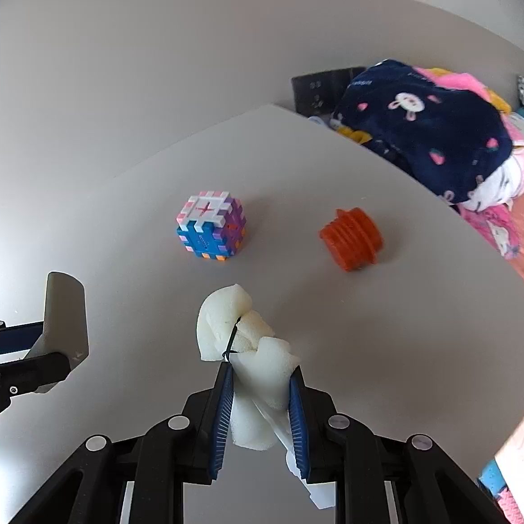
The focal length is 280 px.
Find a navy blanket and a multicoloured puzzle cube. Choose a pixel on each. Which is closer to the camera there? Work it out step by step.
Navy blanket: pixel (450, 138), depth ≈ 25.3 cm
Multicoloured puzzle cube: pixel (210, 219), depth ≈ 18.8 cm
Compare the depths: 18.8 < 25.3
Closer: multicoloured puzzle cube
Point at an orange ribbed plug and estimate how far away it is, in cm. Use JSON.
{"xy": [353, 239], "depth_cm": 16.6}
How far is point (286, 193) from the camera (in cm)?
24.4
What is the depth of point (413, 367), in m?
0.151
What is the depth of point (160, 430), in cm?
7.0
